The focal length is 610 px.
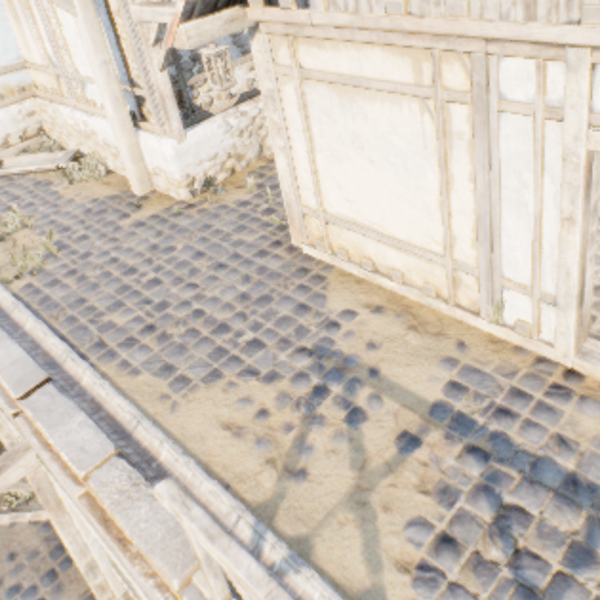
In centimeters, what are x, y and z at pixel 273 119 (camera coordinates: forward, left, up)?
(685, 31, 214)

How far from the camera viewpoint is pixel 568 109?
418cm

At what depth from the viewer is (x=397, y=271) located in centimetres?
673

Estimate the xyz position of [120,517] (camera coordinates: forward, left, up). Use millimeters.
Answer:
(5186, 1386, -1624)

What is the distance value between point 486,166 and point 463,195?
460 mm

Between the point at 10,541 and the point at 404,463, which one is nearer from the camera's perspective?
the point at 404,463

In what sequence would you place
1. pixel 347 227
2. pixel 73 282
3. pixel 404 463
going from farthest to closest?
1. pixel 73 282
2. pixel 347 227
3. pixel 404 463

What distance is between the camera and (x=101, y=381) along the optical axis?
257 inches

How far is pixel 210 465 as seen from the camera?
558 centimetres

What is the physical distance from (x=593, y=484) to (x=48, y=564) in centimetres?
730

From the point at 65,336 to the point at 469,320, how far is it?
4.58 m

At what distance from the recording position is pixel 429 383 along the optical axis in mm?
5818

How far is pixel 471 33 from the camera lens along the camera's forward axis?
14.0 ft

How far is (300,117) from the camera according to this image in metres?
6.48

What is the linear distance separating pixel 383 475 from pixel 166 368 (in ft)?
8.55

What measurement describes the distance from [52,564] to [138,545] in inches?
192

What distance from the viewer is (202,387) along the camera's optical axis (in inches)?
249

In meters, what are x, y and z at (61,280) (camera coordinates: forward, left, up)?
(8.34, 3.17, 0.33)

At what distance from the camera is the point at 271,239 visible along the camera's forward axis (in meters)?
8.24

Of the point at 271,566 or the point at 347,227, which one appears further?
the point at 347,227

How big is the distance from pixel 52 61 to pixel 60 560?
8204mm

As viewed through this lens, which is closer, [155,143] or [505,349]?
[505,349]

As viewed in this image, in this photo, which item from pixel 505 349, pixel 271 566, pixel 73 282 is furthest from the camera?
pixel 73 282
